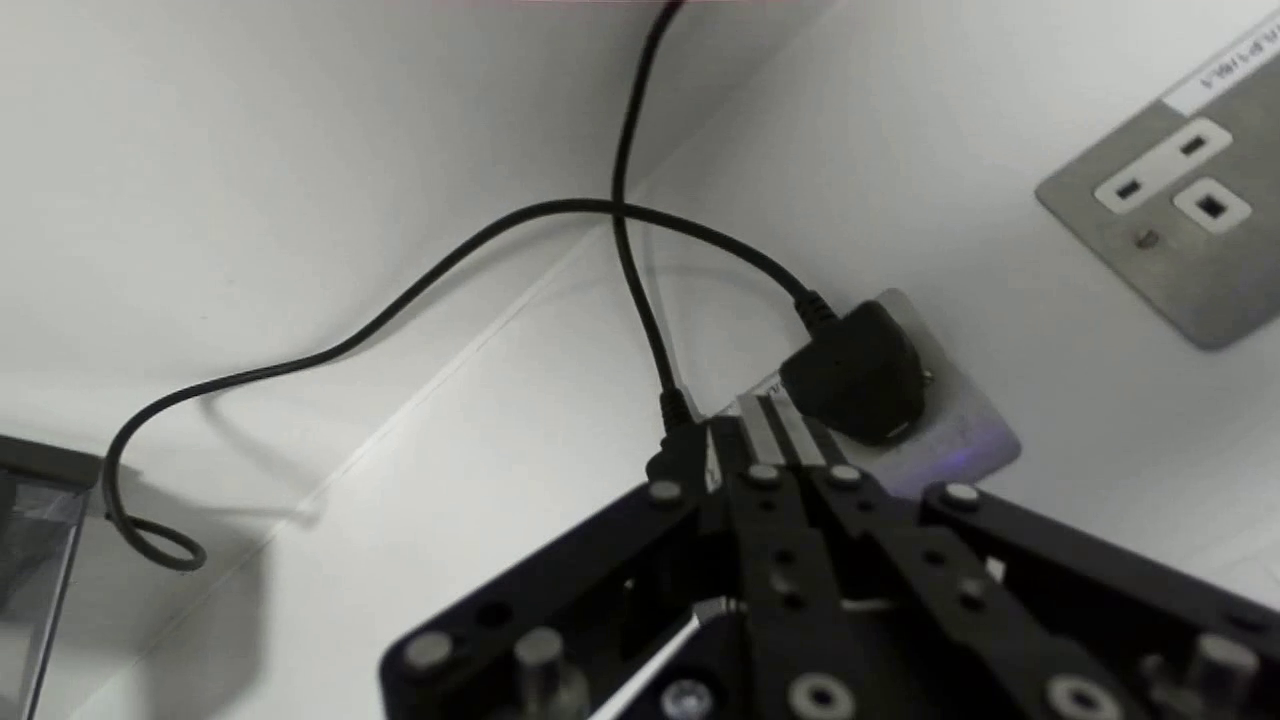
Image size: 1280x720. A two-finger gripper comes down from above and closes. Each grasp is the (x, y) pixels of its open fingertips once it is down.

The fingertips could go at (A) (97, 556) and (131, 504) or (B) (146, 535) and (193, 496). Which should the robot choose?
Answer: B

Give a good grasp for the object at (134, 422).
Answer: [[102, 509], [195, 509]]

